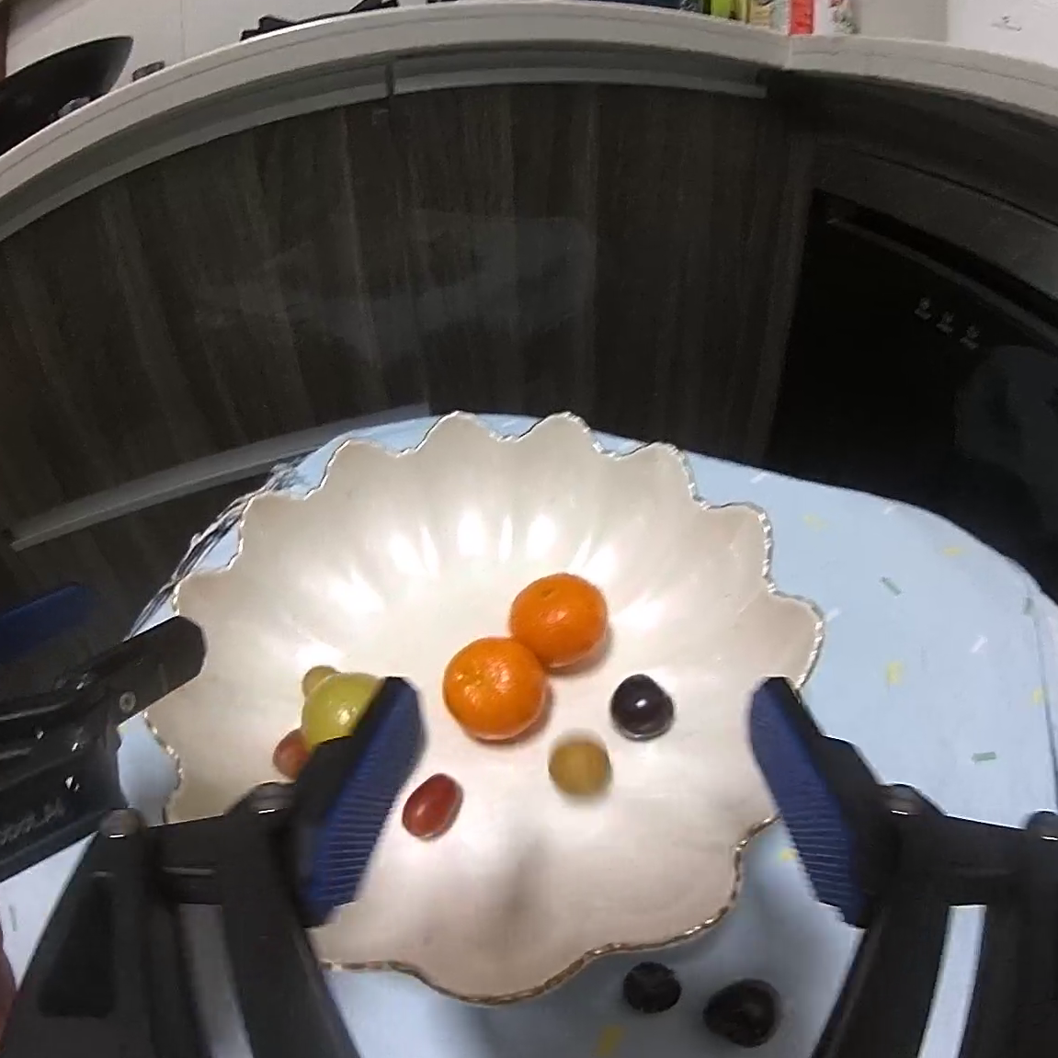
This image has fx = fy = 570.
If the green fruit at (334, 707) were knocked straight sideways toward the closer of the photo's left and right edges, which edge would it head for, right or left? left
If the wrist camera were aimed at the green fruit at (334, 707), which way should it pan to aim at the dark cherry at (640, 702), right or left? right
